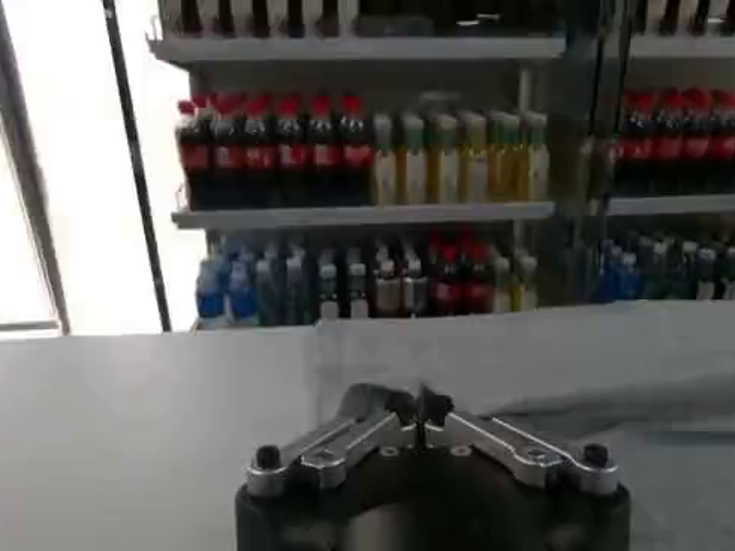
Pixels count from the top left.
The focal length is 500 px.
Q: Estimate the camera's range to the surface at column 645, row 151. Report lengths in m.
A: Somewhere near 1.16 m.
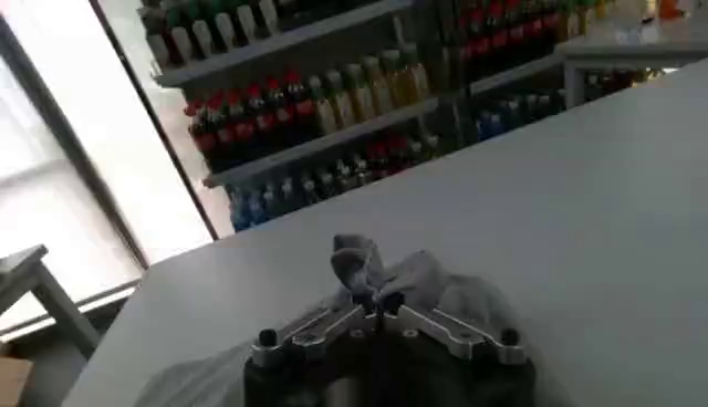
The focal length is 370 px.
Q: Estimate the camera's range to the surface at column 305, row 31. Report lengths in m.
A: Somewhere near 1.19 m.
